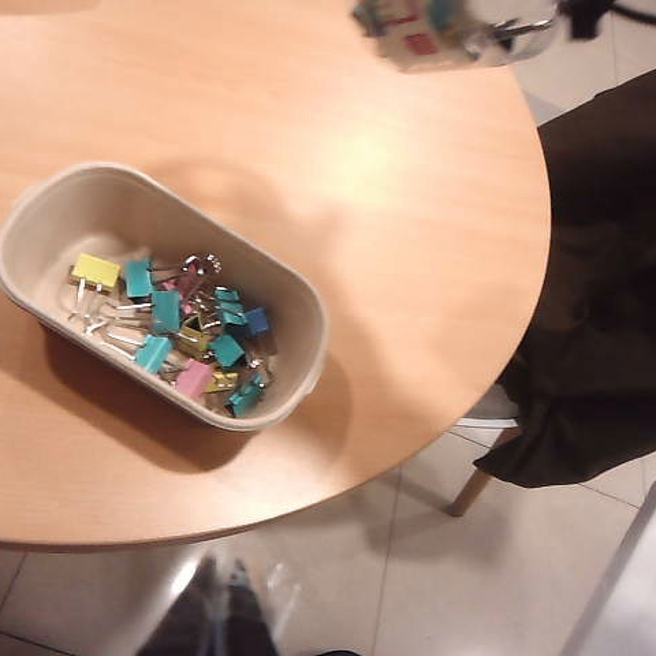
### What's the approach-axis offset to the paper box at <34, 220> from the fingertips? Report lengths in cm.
26.8cm

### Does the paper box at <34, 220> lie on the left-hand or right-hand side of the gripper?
left

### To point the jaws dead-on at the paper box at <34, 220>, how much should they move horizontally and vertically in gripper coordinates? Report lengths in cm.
left 12.9cm; down 3.6cm

